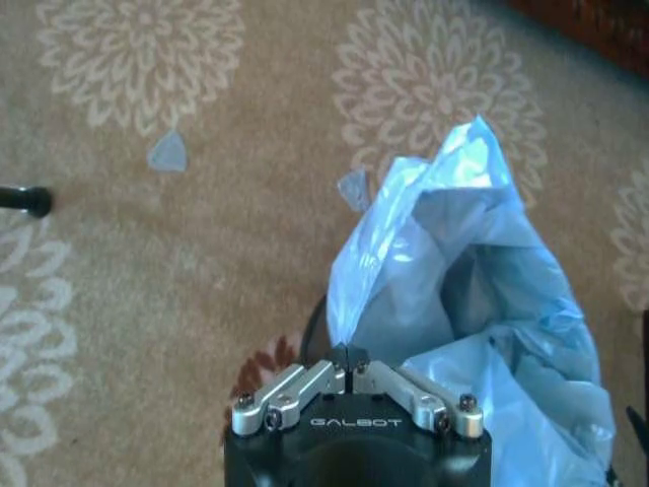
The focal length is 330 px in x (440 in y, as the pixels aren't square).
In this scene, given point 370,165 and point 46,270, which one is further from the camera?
point 370,165

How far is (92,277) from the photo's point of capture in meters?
0.453

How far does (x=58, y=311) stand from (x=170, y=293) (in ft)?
0.460

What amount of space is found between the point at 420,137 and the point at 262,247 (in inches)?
13.03

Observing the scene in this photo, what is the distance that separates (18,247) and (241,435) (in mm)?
504

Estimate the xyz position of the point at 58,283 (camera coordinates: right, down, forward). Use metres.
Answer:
(-0.368, 0.038, 0.443)

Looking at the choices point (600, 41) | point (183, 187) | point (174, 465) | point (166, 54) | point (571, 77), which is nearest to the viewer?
point (174, 465)

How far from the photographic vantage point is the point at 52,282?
442mm

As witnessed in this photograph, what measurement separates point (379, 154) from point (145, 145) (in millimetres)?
385

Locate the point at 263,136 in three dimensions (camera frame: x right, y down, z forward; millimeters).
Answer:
(-112, -139, 554)

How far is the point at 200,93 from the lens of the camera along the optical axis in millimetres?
550

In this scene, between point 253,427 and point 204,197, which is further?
point 204,197

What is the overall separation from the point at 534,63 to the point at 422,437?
31.38 inches

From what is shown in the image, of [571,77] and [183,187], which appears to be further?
[571,77]

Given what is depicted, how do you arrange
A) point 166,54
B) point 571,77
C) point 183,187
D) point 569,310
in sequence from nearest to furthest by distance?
point 569,310, point 183,187, point 166,54, point 571,77

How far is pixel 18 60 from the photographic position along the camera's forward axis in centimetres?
50.6

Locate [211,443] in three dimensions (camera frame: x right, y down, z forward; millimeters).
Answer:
(-157, 196, 434)

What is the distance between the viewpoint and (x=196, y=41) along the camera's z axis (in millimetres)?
572

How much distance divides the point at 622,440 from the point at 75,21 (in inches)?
41.13

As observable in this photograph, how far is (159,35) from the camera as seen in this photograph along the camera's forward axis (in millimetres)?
563

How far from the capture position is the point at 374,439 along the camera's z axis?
124 millimetres

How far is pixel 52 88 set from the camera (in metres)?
0.505

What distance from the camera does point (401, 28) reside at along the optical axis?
668 mm
